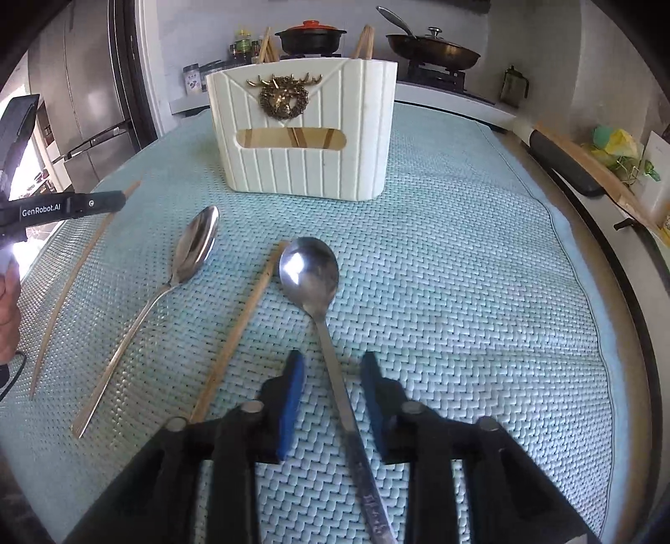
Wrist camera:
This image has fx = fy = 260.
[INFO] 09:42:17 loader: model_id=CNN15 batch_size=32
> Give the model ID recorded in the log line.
The model ID is CNN15.
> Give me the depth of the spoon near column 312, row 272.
About 15.2 cm.
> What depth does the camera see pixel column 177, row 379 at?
About 12.0 cm.
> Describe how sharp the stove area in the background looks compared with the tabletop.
Slightly softer than the tabletop
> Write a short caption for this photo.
Robot gripper over a kitchen table with utensils
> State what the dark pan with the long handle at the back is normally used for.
Frying or cooking food
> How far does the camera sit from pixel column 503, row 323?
About 14.3 cm.
